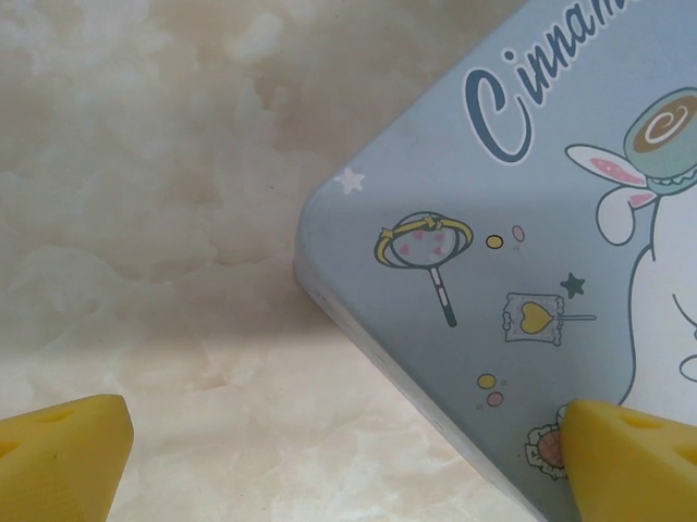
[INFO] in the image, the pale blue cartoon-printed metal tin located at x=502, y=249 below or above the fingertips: above
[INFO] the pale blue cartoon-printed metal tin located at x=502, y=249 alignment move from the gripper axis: right 0.03 m and up 0.03 m
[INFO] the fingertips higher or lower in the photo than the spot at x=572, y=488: higher
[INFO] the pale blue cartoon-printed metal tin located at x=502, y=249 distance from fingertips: 0.05 m
